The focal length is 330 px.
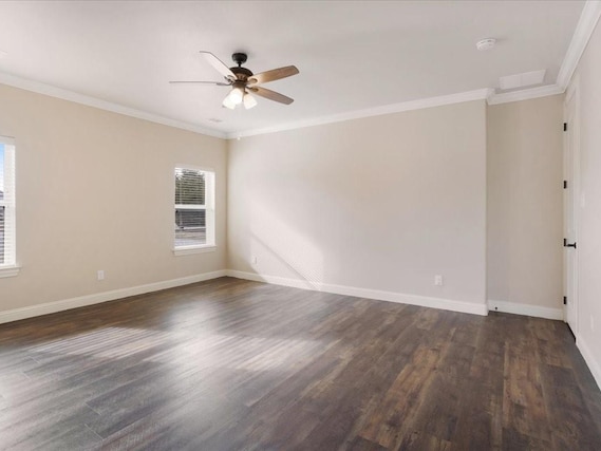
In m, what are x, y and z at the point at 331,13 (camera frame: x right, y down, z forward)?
(0.23, -1.59, 2.51)

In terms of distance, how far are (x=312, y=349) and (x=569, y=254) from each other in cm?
300

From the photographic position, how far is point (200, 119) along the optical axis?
538 cm

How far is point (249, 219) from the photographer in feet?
20.5

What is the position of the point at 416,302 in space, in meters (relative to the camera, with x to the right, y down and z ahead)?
(1.57, 1.05, 4.60)

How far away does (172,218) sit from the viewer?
5.46 meters

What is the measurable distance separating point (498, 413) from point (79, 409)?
2644 mm

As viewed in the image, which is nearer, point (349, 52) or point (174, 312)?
point (349, 52)

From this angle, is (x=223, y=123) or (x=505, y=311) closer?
(x=505, y=311)

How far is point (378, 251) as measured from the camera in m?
4.89

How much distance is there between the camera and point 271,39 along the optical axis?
2.87 m

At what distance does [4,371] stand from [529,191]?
557cm

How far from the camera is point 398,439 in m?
1.87

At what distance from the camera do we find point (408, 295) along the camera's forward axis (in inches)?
184

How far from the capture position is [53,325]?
3540 mm

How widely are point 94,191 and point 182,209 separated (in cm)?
152

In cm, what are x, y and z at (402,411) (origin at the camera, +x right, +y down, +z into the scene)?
(65, 118, 214)

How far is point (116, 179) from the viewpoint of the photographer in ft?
15.3

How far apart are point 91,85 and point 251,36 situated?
230cm

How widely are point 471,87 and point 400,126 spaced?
0.96 m

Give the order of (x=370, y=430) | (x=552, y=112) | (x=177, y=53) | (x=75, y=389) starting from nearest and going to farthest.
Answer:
(x=370, y=430) → (x=75, y=389) → (x=177, y=53) → (x=552, y=112)

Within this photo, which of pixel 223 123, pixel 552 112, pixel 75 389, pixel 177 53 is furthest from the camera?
pixel 223 123
